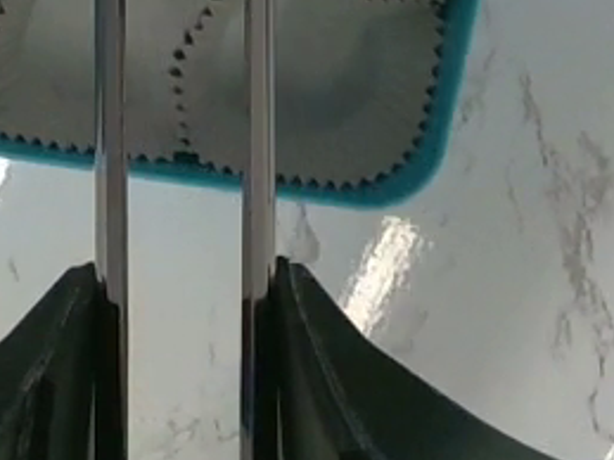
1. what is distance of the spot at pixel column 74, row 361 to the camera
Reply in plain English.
Estimated at 10.6 cm.
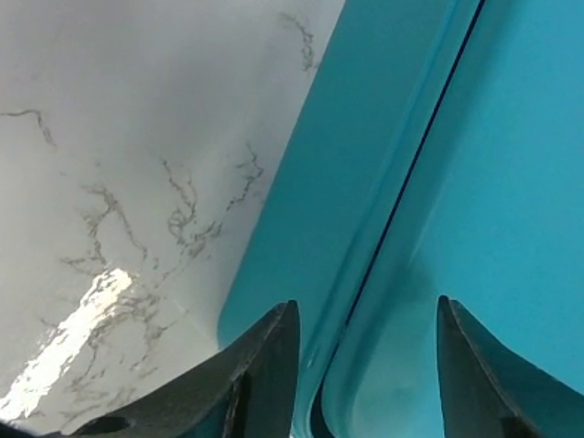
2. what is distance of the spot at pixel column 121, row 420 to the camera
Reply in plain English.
Estimated at 7.9 cm.
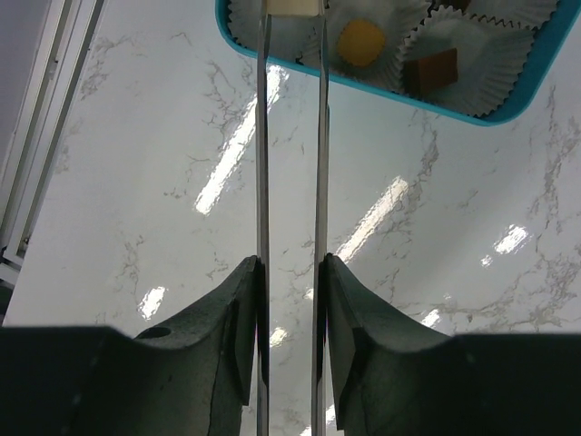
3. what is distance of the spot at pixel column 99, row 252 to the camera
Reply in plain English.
Estimated at 33.1 cm.
